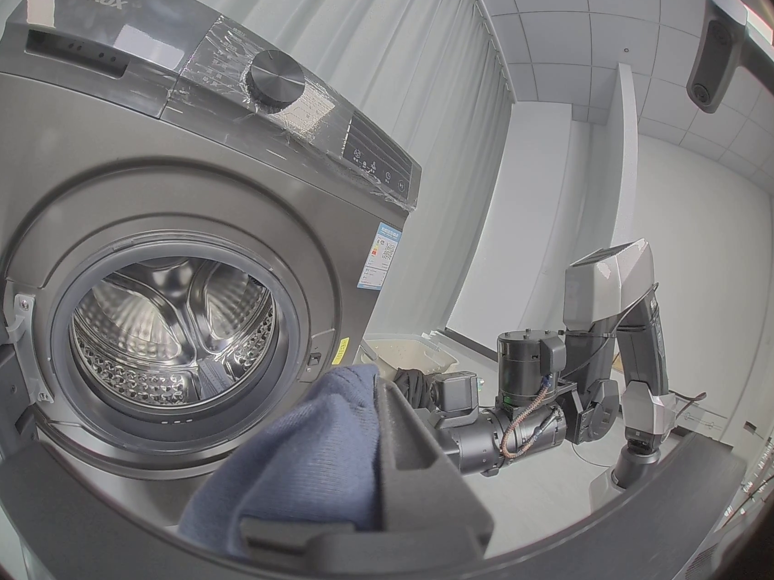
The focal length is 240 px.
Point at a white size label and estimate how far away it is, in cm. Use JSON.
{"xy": [388, 237], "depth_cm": 38.9}
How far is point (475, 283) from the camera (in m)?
2.316
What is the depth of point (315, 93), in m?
0.230
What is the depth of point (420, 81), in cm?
107.5
